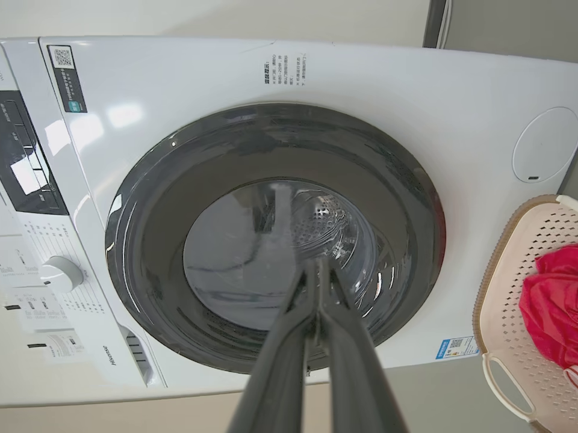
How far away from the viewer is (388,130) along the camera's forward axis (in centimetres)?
40.1

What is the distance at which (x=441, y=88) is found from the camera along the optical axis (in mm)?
384

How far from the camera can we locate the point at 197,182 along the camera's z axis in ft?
1.212

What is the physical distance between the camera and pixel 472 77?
381 mm

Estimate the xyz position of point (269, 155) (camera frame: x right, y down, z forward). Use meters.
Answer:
(-0.022, -0.073, 0.367)

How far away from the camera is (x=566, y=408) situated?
14.42 inches

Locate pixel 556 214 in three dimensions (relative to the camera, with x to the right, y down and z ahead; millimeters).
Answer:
(372, -5, 374)

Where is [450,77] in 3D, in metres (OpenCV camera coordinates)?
(0.211, -0.182, 0.379)

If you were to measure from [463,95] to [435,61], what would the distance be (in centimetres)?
6.4

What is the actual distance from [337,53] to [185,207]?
0.258 meters

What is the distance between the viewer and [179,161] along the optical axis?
0.350 metres

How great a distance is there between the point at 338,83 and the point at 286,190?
0.148 metres

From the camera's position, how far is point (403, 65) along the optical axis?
14.38 inches

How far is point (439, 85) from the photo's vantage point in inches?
15.02

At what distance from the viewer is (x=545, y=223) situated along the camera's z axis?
38.5cm
